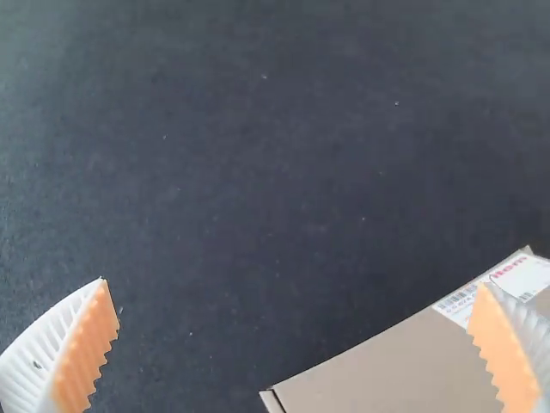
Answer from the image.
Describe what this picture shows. A dark, speckled surface is seen from above, with a brown cardboard box at the lower right and ribbed white and orange gripper fingers at the lower corners.
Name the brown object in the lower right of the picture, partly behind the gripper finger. It is a cardboard box with a white printed label.
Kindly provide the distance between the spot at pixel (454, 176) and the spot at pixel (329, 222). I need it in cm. 11.6 centimeters
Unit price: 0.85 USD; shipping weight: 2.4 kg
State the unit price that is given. The unit price is 0.85 USD.
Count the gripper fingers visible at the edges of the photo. Two gripper fingers.
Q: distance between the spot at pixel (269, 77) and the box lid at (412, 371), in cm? 29.3 centimeters
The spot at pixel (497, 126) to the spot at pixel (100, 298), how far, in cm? 39.0 centimeters
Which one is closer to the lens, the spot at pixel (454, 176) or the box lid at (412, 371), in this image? the box lid at (412, 371)
